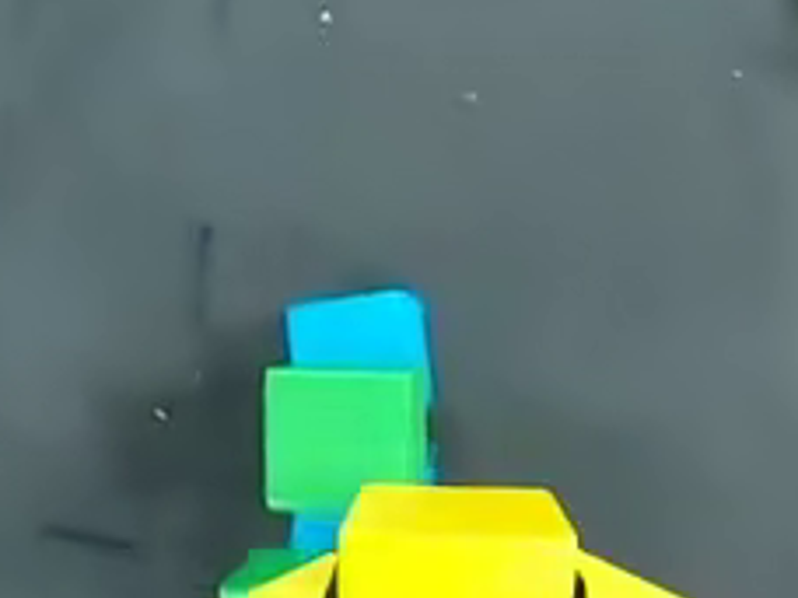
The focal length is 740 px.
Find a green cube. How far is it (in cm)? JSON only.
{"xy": [341, 428], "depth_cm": 14.4}
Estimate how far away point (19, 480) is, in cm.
21.1
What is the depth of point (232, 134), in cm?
21.1
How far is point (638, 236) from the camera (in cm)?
20.0
